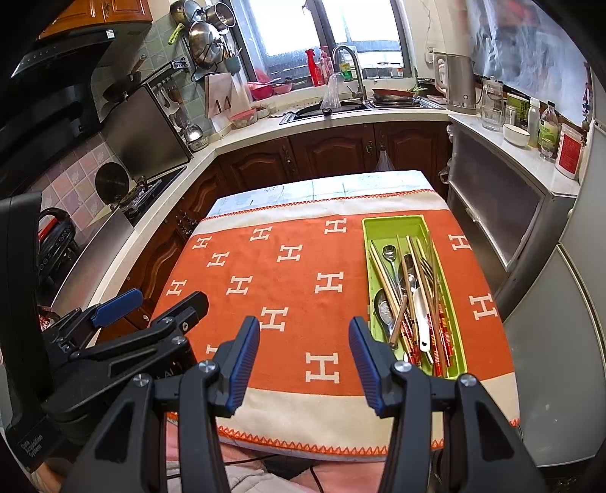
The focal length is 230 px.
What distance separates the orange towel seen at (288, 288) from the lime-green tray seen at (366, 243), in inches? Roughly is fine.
6 inches
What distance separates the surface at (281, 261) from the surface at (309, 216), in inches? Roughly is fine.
6 inches
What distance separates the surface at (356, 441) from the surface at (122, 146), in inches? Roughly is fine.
54 inches
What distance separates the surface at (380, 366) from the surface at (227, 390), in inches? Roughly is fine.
2 inches
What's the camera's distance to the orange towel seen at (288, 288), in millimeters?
407 millimeters
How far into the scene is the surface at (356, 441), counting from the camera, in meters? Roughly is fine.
0.21 meters
